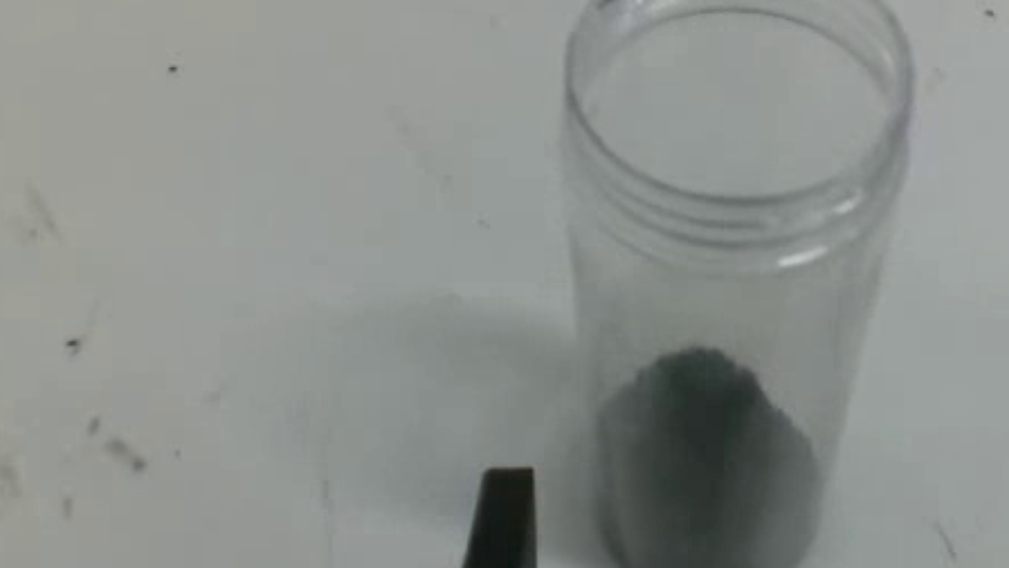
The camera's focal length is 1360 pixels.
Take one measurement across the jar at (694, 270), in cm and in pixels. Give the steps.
Real size ≈ 5.8 cm
Endpoints: (574, 270), (879, 270)
Size in the image = 879 - 574 = 305 px
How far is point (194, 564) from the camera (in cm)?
38.5
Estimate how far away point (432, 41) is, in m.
0.487
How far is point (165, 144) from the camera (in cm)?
46.6
